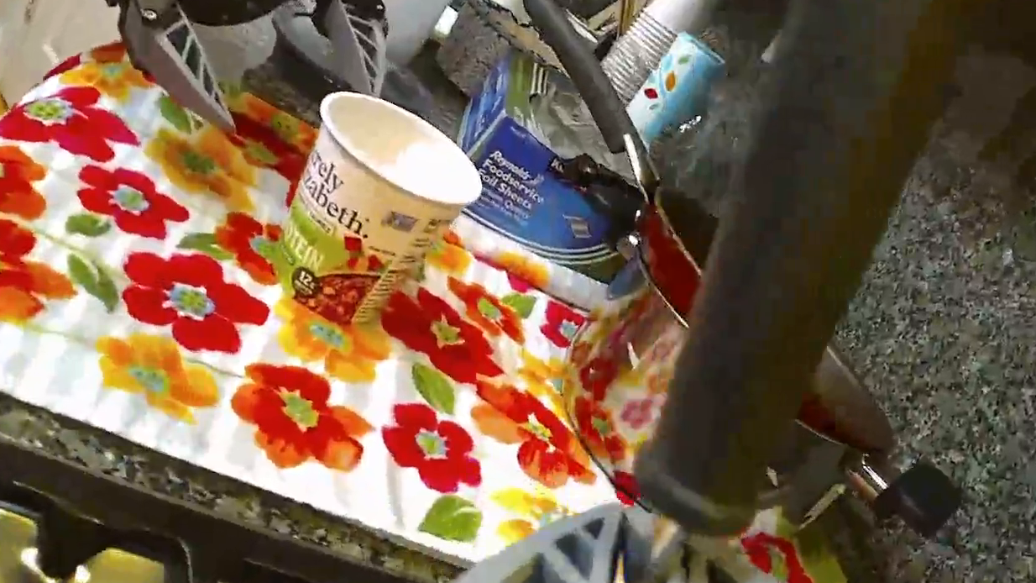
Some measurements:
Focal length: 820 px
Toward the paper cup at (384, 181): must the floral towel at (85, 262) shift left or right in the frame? right
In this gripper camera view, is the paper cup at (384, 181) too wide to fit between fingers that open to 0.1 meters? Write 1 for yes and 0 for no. 0
